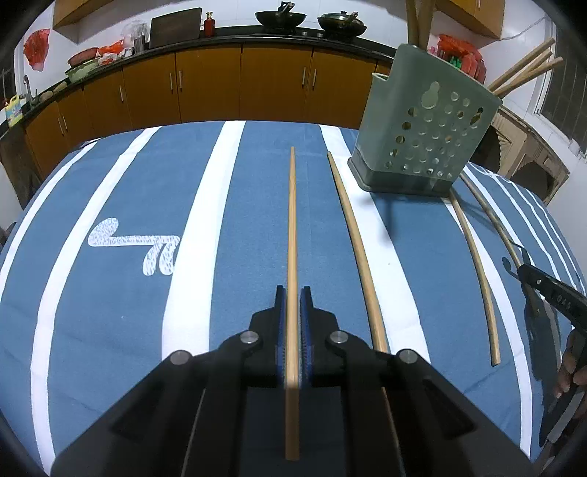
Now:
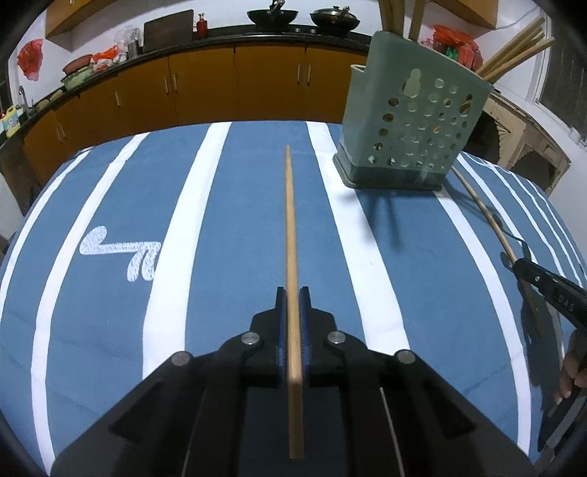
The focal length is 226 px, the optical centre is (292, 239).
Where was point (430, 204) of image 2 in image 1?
[438, 210]
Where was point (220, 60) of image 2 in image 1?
[226, 59]
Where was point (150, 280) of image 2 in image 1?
[169, 274]
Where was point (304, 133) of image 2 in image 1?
[318, 136]
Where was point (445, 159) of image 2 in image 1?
[454, 167]
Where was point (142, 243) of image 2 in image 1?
[158, 236]
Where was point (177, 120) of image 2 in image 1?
[180, 118]
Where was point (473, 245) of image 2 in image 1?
[477, 250]
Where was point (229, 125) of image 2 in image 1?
[244, 123]
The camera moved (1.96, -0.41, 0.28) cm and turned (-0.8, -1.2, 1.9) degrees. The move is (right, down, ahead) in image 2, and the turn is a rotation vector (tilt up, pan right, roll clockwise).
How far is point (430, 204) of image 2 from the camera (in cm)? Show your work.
Match in image 1: (438, 210)
Lens distortion: too large to triangulate
Estimated depth: about 20.3 cm
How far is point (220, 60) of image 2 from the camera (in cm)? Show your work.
Match in image 1: (226, 59)
Lens distortion: too large to triangulate
Estimated depth: about 88.5 cm
